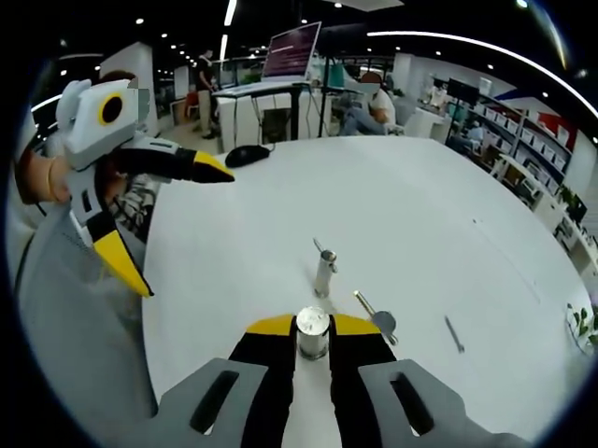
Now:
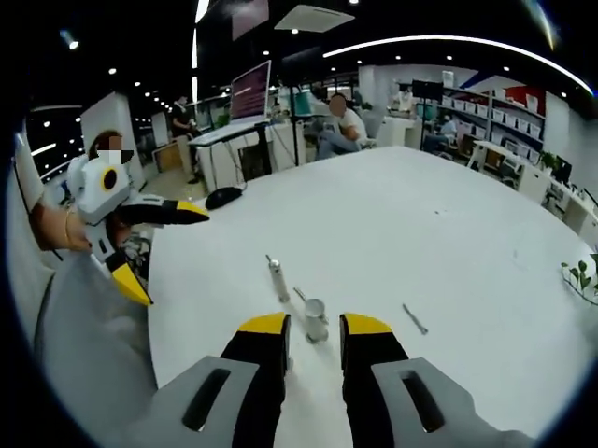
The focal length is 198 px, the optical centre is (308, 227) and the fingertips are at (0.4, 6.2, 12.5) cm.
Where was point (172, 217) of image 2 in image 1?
[184, 172]
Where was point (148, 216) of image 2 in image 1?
[153, 166]
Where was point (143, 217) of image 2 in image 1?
[147, 166]
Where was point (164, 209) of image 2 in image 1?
[177, 159]
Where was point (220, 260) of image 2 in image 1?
[237, 232]
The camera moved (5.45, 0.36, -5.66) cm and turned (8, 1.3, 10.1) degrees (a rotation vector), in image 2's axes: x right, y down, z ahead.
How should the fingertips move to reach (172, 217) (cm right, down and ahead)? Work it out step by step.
Match in image 1: (184, 172)
Lens distortion: too large to triangulate
Depth by eye: about 21.9 cm
Right of the camera: about -18.2 cm
Down from the camera: about -1.2 cm
Offset = (right, down, depth) - fingertips = (-18.2, -1.2, 21.9) - (0.4, 6.2, 12.5) = (-18.6, -7.4, 9.4) cm
Would closing now pinch that exact spot? no
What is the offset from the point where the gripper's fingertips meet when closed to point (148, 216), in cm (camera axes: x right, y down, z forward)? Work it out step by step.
Match in image 1: (153, 166)
Lens distortion: too large to triangulate
Depth by eye: about 20.4 cm
Right of the camera: about -21.9 cm
Down from the camera: about -1.5 cm
Offset = (right, down, depth) - fingertips = (-21.9, -1.5, 20.4) - (0.4, 6.2, 12.5) = (-22.3, -7.7, 7.9) cm
Would closing now pinch that exact spot? no
